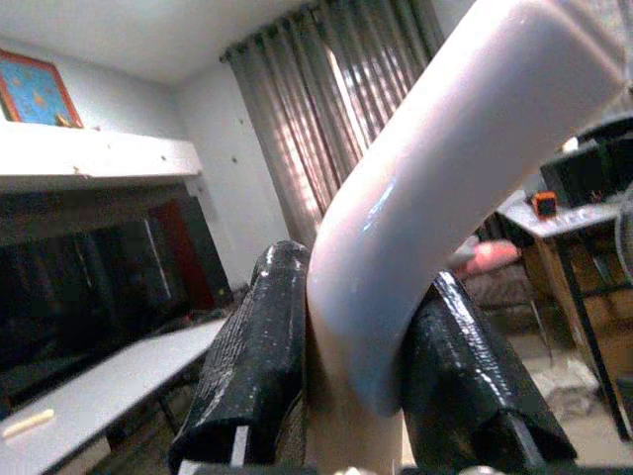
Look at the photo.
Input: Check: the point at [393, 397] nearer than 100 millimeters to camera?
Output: Yep
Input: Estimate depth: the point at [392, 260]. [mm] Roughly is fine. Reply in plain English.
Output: Depth: 62 millimeters.
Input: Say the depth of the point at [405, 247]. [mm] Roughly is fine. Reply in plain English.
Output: Roughly 62 millimeters from the viewpoint.
